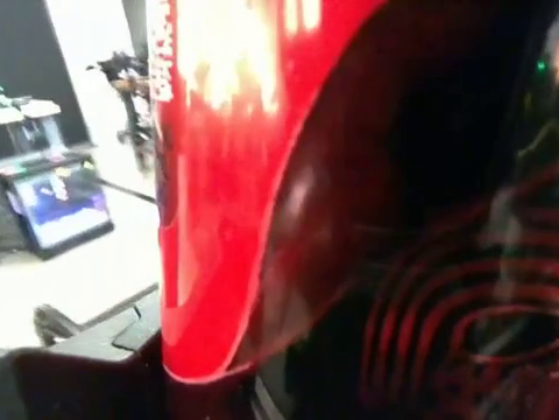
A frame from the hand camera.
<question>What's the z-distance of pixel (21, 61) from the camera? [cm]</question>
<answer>About 215.2 centimeters.</answer>
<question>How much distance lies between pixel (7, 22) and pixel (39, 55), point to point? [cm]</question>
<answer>About 19.0 centimeters.</answer>
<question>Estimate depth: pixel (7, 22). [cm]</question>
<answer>About 207.3 centimeters.</answer>
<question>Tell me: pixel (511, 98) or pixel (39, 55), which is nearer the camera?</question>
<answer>Pixel (511, 98).</answer>
